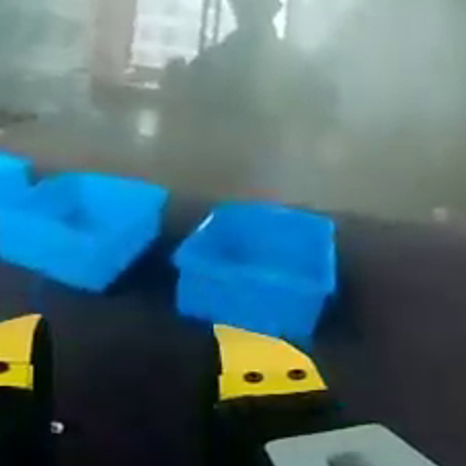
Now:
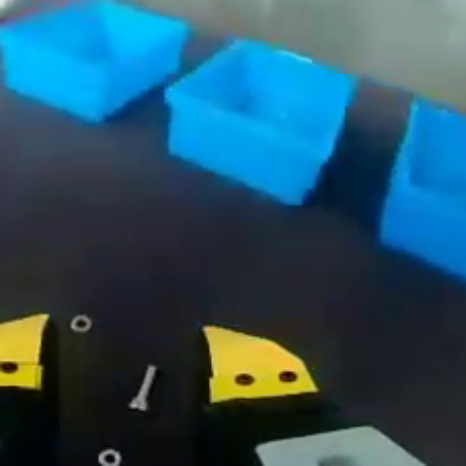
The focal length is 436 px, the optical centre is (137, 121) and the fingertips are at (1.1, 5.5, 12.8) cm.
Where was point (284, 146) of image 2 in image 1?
[93, 247]
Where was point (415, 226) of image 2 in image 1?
[205, 296]
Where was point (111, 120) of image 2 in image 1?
out of view
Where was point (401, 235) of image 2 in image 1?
[196, 306]
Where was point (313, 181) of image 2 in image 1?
[115, 274]
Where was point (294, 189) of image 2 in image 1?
[98, 281]
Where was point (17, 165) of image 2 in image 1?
out of view
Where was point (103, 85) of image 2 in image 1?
out of view
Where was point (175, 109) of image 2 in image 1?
out of view
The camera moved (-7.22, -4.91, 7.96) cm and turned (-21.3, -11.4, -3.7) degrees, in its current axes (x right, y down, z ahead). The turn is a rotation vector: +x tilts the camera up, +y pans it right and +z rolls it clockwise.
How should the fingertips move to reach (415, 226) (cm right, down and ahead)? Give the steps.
Match in image 1: (205, 296)
Lens distortion: too large to triangulate
Depth by eye ≈ 23.6 cm
Right of the camera ≈ 18.0 cm
Down from the camera ≈ 6.9 cm
Offset = (right, down, depth) − fingertips = (18.0, 6.9, 23.6) − (1.1, 5.5, 12.8) = (16.9, 1.4, 10.8) cm
Between the fingers? no
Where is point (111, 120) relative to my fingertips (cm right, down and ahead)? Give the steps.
Match in image 1: out of view, so can't triangulate
Depth by eye ≈ 36.1 cm
Right of the camera = (x − centre x) × depth / focal length = (111 − 137) × 36.1 / 436 = -2.2 cm
Down from the camera = (y − centre y) × depth / focal length = (120 − 121) × 36.1 / 436 = -0.1 cm
Offset = (right, down, depth) − fingertips = (-2.2, -0.1, 36.1) − (1.1, 5.5, 12.8) = (-3.3, -5.6, 23.3) cm
Between the fingers? no
